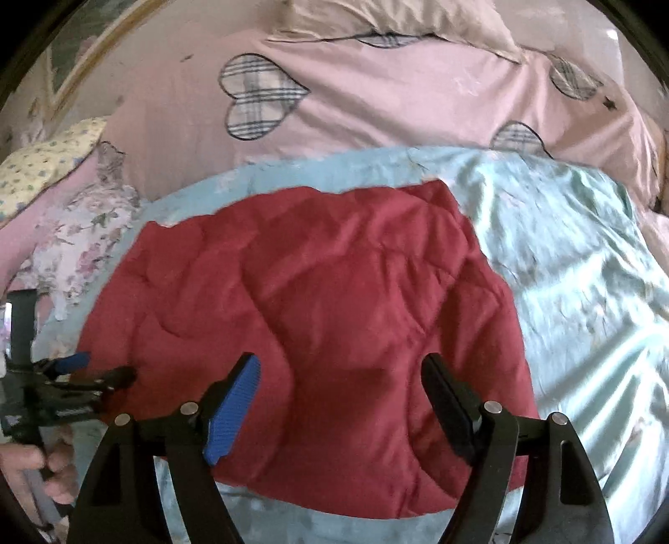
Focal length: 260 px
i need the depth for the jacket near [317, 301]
15.8 centimetres.

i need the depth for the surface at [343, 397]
12.2 centimetres.

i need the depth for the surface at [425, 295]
15.8 centimetres.

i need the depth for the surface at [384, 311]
14.9 centimetres.

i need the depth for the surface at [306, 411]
12.1 centimetres.

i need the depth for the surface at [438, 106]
40.5 centimetres.

